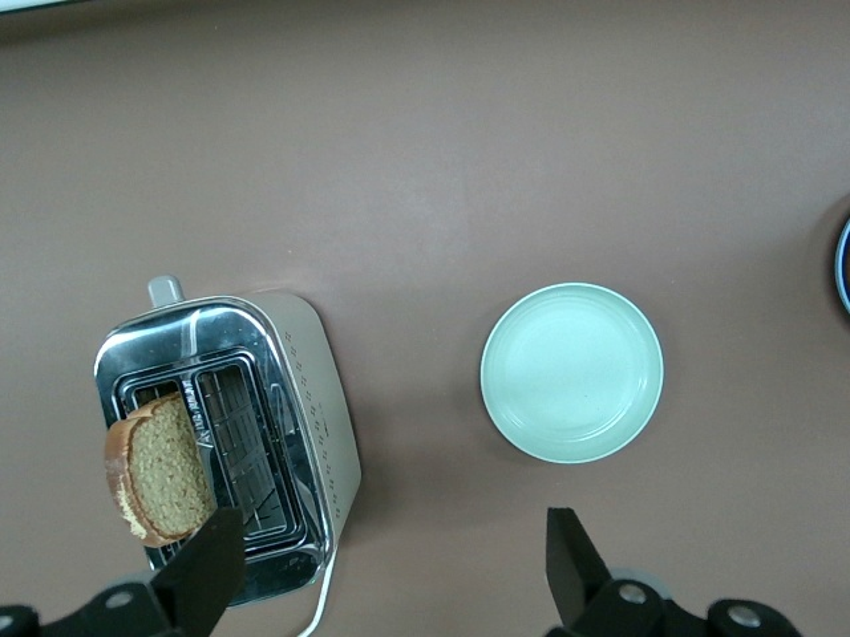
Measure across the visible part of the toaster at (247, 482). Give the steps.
Real span ≈ 24.5 cm
Opposite edges: (192, 300), (281, 592)
Span in the image = √((281 − 192)² + (592 − 300)²) = 305 px
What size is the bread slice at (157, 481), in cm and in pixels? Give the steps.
Real span ≈ 10.1 cm
Opposite edges: (136, 410), (175, 539)
Span in the image = √((175 − 136)² + (539 − 410)²) = 135 px
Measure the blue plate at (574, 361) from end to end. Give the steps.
Real span ≈ 19.8 cm
Opposite edges: (481, 372), (662, 372)
Span in the image = 662 − 481 = 181 px
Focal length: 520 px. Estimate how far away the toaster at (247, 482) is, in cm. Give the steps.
Distance from the camera = focal length × real span ÷ span in the image = 520 × 24.5 ÷ 305 = 41.8 cm
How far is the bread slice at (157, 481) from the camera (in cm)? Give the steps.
Distance from the camera = focal length × real span ÷ span in the image = 520 × 10.1 ÷ 135 = 38.9 cm
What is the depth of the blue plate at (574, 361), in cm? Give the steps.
Distance from the camera = focal length × real span ÷ span in the image = 520 × 19.8 ÷ 181 = 56.9 cm
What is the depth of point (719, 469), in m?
0.586
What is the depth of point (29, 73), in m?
0.558
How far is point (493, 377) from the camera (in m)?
0.568
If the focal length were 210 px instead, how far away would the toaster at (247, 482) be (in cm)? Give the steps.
Distance from the camera = focal length × real span ÷ span in the image = 210 × 24.5 ÷ 305 = 16.9 cm
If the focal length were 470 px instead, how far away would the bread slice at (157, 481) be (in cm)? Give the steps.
Distance from the camera = focal length × real span ÷ span in the image = 470 × 10.1 ÷ 135 = 35.2 cm
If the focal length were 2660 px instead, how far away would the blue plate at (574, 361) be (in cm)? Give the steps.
Distance from the camera = focal length × real span ÷ span in the image = 2660 × 19.8 ÷ 181 = 291.0 cm
